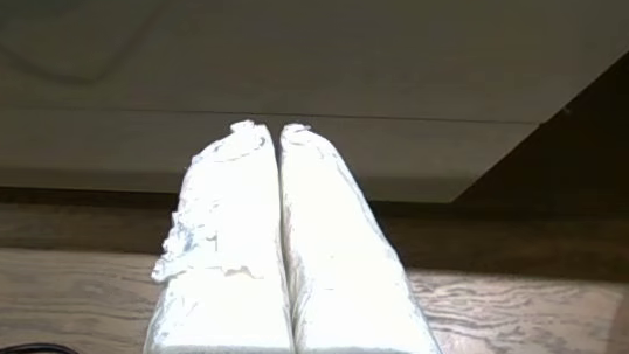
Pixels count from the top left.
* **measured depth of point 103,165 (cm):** 72.0
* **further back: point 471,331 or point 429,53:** point 471,331
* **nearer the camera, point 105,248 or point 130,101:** point 130,101
